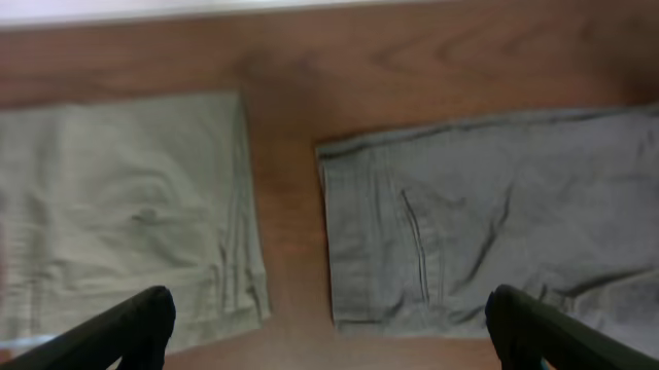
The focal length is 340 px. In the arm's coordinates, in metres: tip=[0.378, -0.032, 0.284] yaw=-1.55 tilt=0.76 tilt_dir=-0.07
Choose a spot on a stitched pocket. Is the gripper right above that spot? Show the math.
Stitched pocket: pixel (421, 252)
Going straight down, the gripper lands at: (307, 291)
Gap right in the picture ≈ 0.125 m
Gap up in the picture ≈ 0.043 m
Picture right, in the arm's axes = (cos(yaw), sin(yaw)) = (cos(-1.55), sin(-1.55)) = (0.021, -1.000)
Picture up, in the arm's axes = (-sin(yaw), cos(yaw)) = (1.000, 0.021)
Move = gap right × picture right + gap up × picture up = 0.125 × (0.021, -1.000) + 0.043 × (1.000, 0.021) = (0.046, -0.124) m
New position = tip + move = (0.378, -0.032) + (0.046, -0.124) = (0.424, -0.156) m
Distance to move = √(0.046² + (-0.124)²) = 0.132 m
Lined up (within 0.02 m)? 0.132 ≥ 0.02, so no
